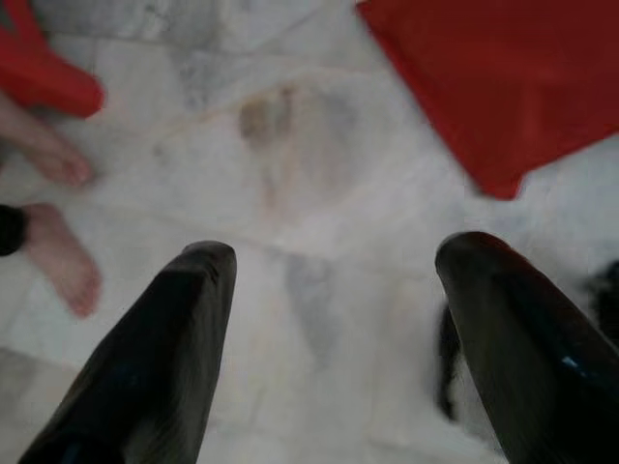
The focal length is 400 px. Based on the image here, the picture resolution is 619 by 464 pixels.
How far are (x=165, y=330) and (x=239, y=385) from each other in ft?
2.135

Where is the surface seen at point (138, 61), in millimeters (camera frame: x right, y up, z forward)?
(-326, 328, 746)

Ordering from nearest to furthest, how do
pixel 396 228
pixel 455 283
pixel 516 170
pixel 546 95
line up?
pixel 455 283 → pixel 546 95 → pixel 516 170 → pixel 396 228

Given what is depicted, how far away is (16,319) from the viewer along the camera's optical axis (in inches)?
29.69

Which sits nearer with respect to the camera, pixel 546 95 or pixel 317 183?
pixel 546 95

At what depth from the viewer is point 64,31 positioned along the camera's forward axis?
2.646 feet

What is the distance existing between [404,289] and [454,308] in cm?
54.1

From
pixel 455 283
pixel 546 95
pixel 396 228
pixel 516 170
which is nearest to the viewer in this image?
pixel 455 283

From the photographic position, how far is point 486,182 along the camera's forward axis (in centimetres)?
58.1

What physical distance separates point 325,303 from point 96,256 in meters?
0.444

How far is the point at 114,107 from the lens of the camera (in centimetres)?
76.1

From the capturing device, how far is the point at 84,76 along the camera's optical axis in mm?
751

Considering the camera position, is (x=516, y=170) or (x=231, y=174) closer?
(x=516, y=170)

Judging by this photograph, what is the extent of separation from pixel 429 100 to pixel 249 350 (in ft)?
1.630

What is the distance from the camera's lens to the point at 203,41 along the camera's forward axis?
0.703 meters

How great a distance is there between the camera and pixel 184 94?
2.323 ft

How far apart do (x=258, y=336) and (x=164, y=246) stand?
233 millimetres

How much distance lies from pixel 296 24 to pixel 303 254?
1.304ft

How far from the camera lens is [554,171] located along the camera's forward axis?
596mm

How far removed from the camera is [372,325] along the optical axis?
24.67 inches

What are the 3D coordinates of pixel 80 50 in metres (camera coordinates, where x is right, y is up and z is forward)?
(-0.466, 0.372, 0.795)

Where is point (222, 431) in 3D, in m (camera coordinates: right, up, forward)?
(-0.145, -0.339, 0.658)

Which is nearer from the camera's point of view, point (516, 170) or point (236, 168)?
point (516, 170)
